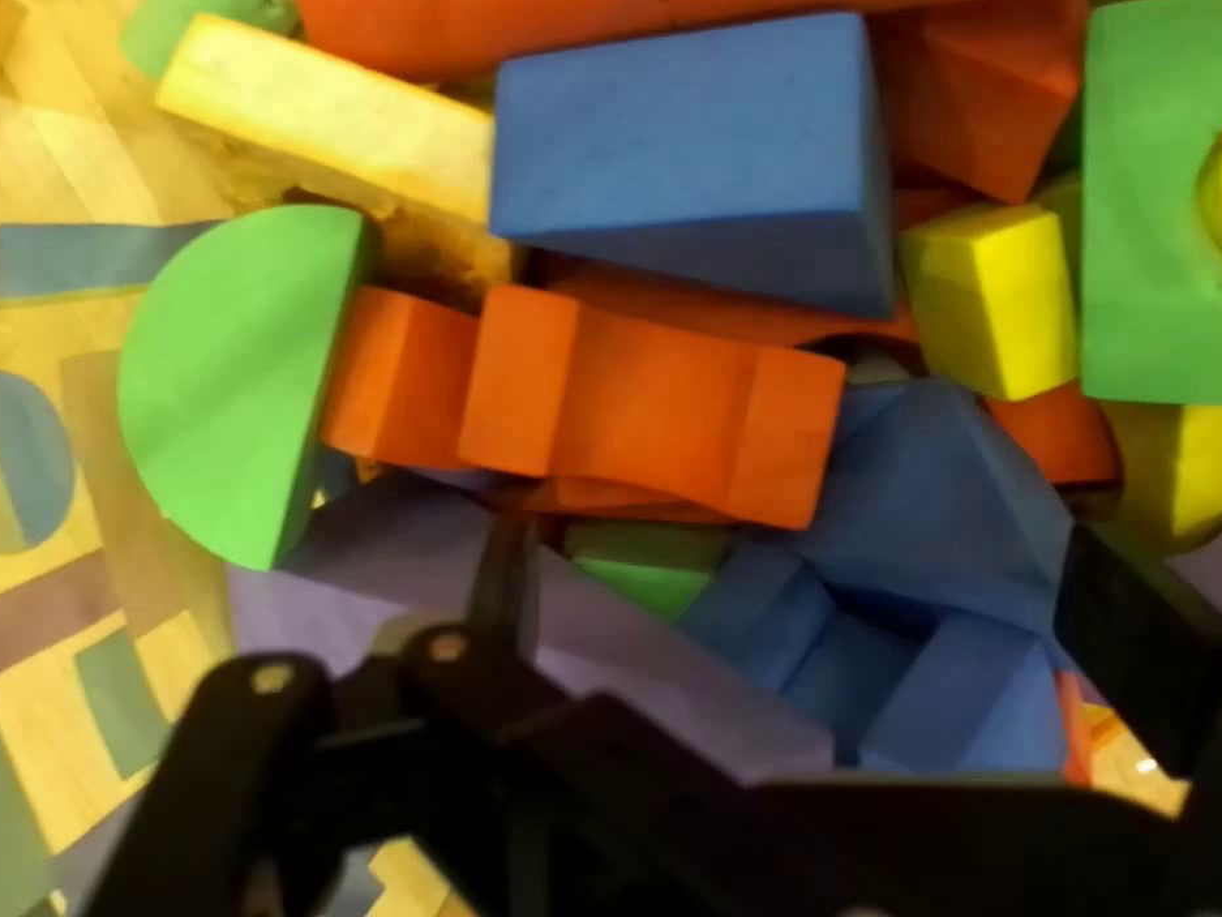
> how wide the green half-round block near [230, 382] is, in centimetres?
About 4.1 cm
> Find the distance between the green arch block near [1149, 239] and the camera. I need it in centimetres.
About 18.2 cm
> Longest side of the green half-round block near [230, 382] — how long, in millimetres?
About 71 mm
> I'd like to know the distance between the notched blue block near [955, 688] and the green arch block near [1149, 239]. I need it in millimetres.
About 93 mm
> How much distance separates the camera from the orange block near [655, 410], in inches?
About 8.1 in
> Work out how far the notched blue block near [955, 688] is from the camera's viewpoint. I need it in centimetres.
About 18.3 cm
